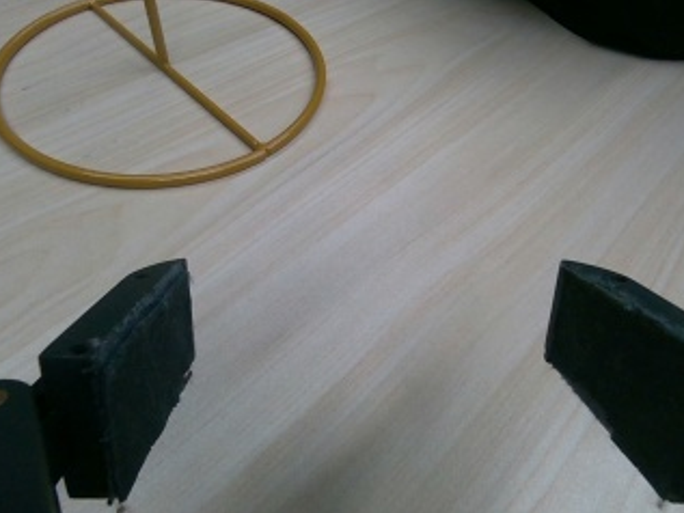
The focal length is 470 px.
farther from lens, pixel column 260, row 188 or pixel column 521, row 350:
pixel column 260, row 188
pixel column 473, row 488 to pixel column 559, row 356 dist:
6 cm
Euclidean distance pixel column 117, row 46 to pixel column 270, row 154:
11 cm
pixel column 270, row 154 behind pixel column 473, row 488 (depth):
7 cm
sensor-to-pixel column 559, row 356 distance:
10 cm
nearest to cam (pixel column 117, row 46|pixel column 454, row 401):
pixel column 454, row 401
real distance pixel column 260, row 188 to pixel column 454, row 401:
11 cm
